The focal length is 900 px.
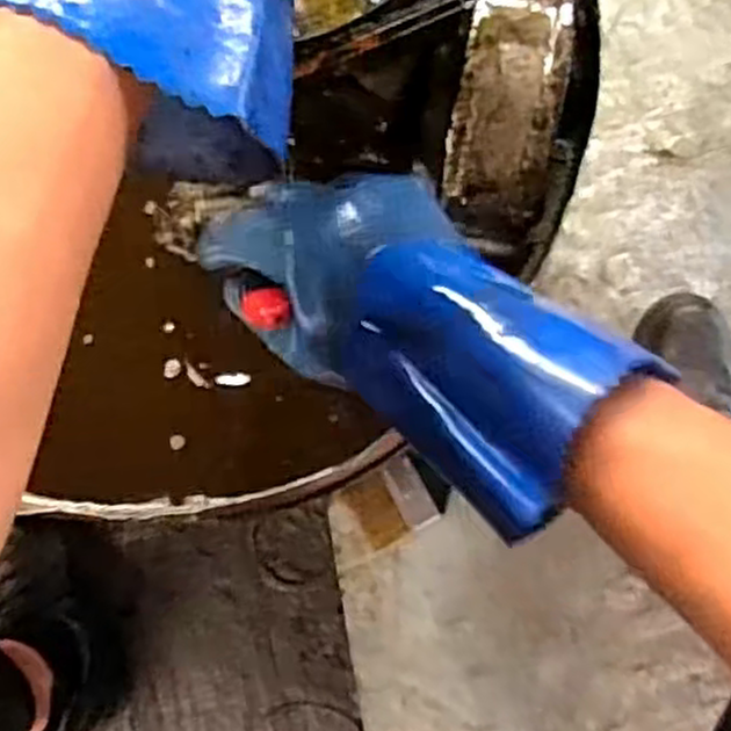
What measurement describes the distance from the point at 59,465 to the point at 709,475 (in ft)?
1.228

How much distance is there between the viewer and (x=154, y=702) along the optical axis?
0.866 meters

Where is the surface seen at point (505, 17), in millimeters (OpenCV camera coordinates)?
(80, -199, 506)

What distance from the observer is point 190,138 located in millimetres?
314

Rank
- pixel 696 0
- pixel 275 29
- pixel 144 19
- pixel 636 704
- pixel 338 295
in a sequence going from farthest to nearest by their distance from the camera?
pixel 696 0 > pixel 636 704 > pixel 338 295 > pixel 275 29 > pixel 144 19

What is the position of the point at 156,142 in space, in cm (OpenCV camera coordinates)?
(-7.2, -7.7, 31.2)

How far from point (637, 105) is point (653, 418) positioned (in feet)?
2.209

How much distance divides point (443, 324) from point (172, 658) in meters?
0.624

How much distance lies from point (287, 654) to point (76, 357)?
1.385 ft

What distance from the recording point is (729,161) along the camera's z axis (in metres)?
0.913

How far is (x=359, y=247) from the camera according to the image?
37.7 centimetres

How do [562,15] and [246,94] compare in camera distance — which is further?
[562,15]

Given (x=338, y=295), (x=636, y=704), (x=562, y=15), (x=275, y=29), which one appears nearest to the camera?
(x=275, y=29)

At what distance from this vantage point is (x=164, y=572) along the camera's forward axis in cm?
87.4

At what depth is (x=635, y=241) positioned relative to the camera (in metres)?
0.896

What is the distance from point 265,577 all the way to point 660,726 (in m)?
0.390

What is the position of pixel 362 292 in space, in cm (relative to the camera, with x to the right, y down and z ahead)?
(-0.1, -3.0, 37.0)

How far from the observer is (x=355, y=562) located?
0.849 m

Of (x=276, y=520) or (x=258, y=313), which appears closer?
(x=258, y=313)

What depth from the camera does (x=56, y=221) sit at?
0.226 m

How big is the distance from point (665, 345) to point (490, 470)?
55.1cm

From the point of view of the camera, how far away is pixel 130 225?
1.914 ft
